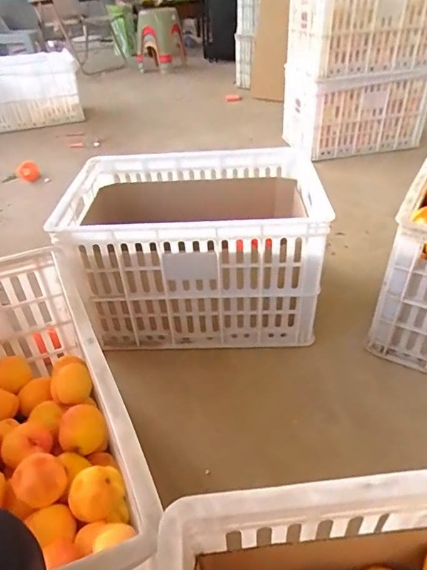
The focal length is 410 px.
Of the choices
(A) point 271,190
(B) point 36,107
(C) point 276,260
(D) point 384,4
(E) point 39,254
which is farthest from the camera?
(B) point 36,107

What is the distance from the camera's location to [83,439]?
579mm

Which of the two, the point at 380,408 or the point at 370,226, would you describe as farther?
the point at 370,226

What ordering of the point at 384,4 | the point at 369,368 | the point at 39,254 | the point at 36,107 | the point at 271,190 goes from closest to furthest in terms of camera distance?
the point at 39,254, the point at 369,368, the point at 271,190, the point at 384,4, the point at 36,107

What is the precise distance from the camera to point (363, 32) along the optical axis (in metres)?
1.36

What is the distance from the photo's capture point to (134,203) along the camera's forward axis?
1012mm

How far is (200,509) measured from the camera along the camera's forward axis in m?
0.32

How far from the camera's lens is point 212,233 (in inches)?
27.55

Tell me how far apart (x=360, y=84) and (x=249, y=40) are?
1077mm

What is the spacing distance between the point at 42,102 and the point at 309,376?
1930mm

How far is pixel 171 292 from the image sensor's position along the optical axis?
79.5cm

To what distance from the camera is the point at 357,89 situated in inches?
57.73

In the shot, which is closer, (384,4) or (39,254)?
(39,254)

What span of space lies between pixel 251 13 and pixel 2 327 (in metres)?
2.15

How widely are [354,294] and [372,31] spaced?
0.90 meters

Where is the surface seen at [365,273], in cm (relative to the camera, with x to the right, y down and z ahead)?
(41.2, -3.2, 112.7)

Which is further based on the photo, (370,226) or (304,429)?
(370,226)

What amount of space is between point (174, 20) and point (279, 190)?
1.93 m

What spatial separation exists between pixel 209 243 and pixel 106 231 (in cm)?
17.8

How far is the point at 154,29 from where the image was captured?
2.31m

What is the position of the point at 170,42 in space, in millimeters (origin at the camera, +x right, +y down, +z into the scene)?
(-256, -1446, 2483)

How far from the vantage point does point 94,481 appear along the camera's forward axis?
504 millimetres

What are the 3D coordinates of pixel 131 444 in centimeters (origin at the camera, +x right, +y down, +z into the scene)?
(-7.3, 14.2, 36.2)
